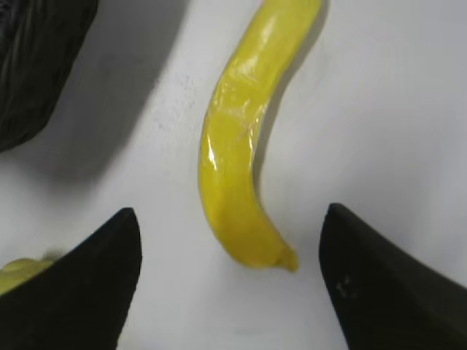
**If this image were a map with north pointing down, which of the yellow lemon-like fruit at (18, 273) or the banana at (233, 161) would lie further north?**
The yellow lemon-like fruit.

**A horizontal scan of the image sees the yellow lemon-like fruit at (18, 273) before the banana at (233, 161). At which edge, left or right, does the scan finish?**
Right.

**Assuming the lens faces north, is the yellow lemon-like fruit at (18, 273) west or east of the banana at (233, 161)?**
West.

